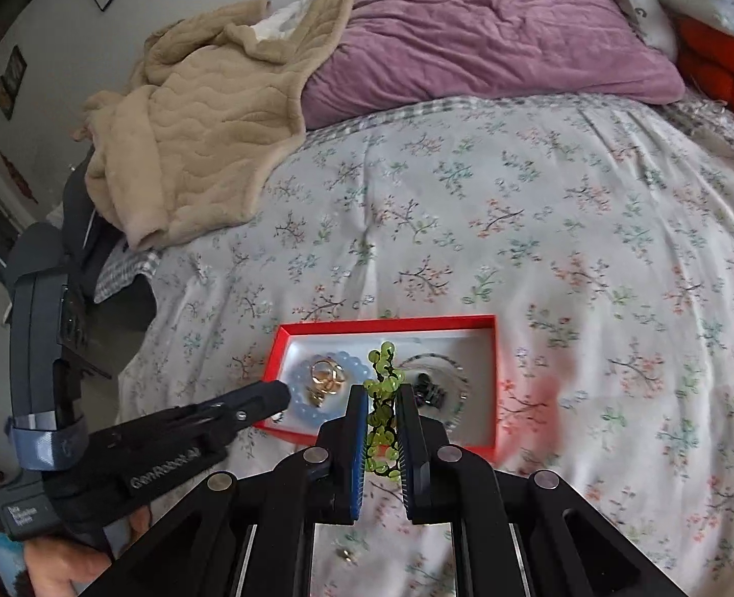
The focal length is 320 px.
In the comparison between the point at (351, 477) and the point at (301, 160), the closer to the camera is the point at (351, 477).
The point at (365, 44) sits 0.457 m from the camera.
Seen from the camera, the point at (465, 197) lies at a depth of 0.329 m.
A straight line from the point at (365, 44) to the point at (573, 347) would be 0.605 m long.
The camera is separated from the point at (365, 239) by 0.359 m.
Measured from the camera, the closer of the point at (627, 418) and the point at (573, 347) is the point at (627, 418).
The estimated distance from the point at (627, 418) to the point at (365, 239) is 0.317 m.
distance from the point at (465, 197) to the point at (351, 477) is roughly 0.324 m
